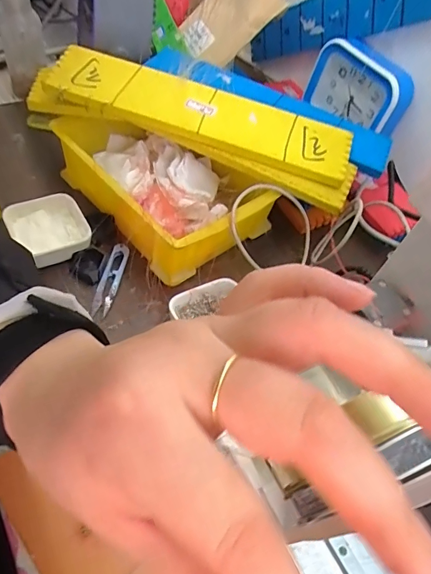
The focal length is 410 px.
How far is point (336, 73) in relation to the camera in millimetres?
623

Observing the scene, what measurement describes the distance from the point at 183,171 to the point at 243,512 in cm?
46.5

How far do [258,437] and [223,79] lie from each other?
556 millimetres

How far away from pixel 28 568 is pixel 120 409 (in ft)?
0.917

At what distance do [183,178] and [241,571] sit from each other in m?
0.472

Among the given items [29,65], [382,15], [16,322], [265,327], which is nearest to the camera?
[265,327]

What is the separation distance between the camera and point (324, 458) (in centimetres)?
9.3

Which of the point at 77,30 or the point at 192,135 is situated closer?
the point at 192,135

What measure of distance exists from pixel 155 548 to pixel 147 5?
762 mm

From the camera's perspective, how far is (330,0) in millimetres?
632

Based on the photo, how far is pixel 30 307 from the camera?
0.181 m

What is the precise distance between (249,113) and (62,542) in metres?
0.476

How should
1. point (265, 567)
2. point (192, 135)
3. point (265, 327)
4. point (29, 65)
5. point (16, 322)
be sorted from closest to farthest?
point (265, 567), point (265, 327), point (16, 322), point (192, 135), point (29, 65)

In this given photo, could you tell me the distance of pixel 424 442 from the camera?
179mm

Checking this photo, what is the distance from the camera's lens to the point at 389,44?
0.580 metres

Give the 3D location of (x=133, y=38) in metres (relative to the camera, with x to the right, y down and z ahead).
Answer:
(-0.139, -0.409, 0.723)

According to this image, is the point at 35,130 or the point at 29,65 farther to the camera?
the point at 29,65

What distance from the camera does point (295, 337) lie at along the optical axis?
11.1 centimetres

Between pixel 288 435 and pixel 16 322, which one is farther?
pixel 16 322

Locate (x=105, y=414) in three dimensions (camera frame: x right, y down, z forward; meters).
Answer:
(-0.028, 0.032, 0.098)

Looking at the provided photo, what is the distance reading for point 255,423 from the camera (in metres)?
0.100

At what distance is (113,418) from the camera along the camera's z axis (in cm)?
9.7

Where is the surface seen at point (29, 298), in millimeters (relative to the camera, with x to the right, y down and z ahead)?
(-86, 6, 182)
